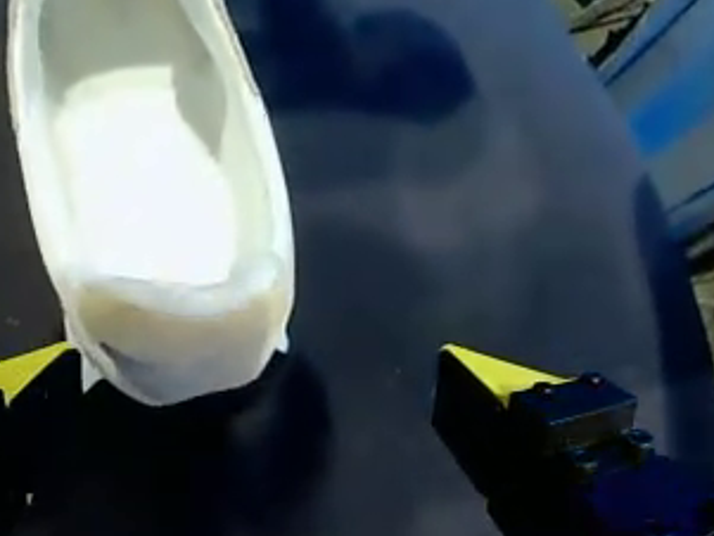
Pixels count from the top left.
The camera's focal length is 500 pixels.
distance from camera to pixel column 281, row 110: 26 cm.
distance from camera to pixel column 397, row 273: 26 cm.
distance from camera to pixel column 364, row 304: 25 cm.
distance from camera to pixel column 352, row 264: 25 cm.
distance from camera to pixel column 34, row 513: 16 cm.
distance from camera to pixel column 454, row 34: 34 cm.
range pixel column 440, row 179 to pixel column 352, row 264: 8 cm.
